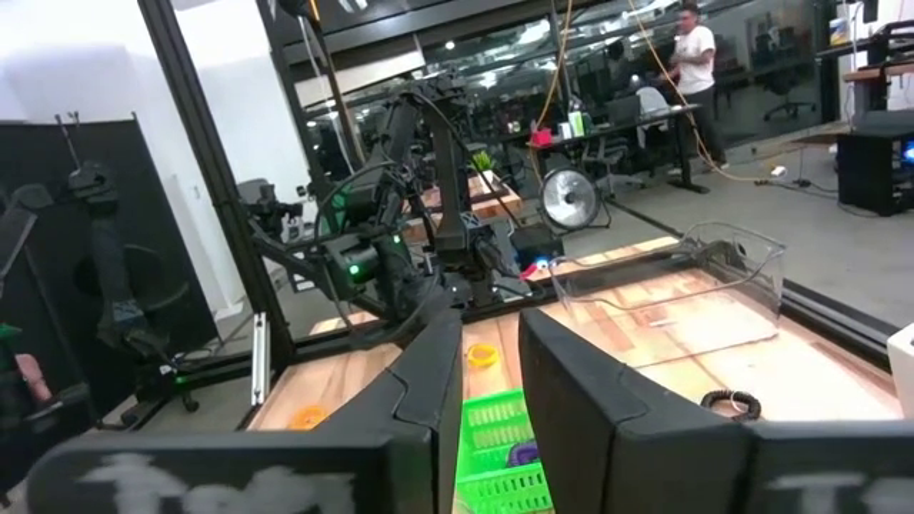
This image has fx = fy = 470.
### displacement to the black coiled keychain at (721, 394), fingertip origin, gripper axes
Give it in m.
0.254 m to the right, 0.235 m down, 0.283 m forward

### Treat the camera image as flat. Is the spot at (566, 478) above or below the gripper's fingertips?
below

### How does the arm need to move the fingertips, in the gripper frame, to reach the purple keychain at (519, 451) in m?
0.049 m to the right, 0.271 m down, 0.247 m forward

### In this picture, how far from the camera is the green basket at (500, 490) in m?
approx. 0.370 m

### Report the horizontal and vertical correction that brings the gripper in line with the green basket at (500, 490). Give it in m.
0.026 m to the right, 0.251 m down

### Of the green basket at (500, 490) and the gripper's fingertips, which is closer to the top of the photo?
the gripper's fingertips

